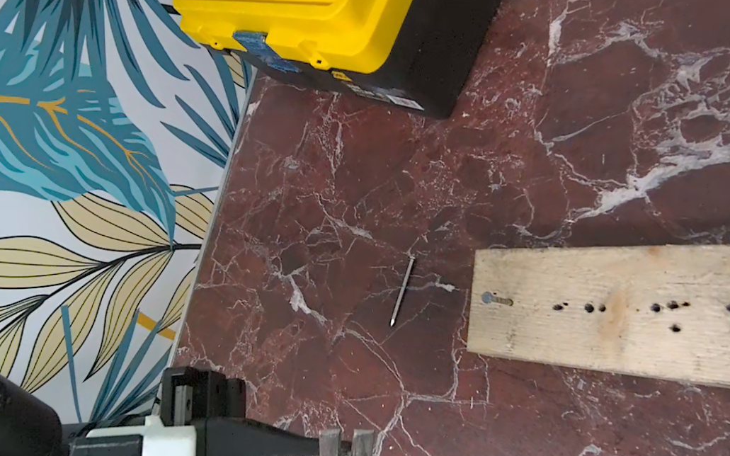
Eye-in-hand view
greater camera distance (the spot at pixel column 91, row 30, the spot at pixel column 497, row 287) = the spot at pixel column 91, row 30
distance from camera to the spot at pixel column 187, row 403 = 262 millimeters
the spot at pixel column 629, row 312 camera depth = 324 millimeters
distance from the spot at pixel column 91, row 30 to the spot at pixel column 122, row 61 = 51 millimeters
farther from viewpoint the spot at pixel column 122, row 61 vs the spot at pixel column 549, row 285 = the spot at pixel column 122, row 61
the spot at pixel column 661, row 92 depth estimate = 389 millimeters
